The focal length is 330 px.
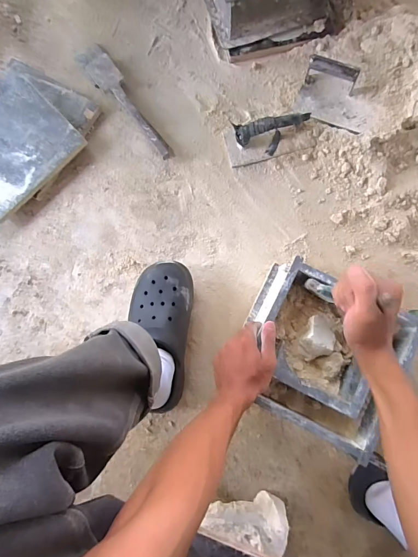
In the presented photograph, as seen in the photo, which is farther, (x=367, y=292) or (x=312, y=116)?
(x=312, y=116)

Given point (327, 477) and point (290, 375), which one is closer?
point (290, 375)

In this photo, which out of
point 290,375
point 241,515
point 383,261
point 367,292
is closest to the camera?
point 367,292

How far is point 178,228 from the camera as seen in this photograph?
2.277ft

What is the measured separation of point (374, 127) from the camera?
669mm

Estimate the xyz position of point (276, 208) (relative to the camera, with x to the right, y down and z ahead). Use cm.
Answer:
(13.8, -14.4, 68.9)

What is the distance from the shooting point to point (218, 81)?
0.741m

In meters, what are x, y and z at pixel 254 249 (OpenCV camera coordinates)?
(0.092, -0.059, 0.676)

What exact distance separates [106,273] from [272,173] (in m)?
0.405

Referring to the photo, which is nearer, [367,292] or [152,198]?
[367,292]

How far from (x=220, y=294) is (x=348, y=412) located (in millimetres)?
299

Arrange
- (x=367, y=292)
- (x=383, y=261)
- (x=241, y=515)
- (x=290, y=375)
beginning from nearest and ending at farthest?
(x=367, y=292) → (x=290, y=375) → (x=241, y=515) → (x=383, y=261)

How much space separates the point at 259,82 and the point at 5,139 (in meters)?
0.564

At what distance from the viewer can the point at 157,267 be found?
0.602 metres

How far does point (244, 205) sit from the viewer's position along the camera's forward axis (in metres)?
0.697

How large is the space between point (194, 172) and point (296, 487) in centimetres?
65.6

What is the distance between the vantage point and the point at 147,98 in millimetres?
744

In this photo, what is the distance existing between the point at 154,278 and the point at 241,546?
423mm

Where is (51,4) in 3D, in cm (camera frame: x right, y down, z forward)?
(-37.0, -64.2, 78.3)

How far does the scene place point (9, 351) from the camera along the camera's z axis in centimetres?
67.2

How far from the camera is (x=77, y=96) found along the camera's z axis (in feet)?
2.408

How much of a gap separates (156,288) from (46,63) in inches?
23.75

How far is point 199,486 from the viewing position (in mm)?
277
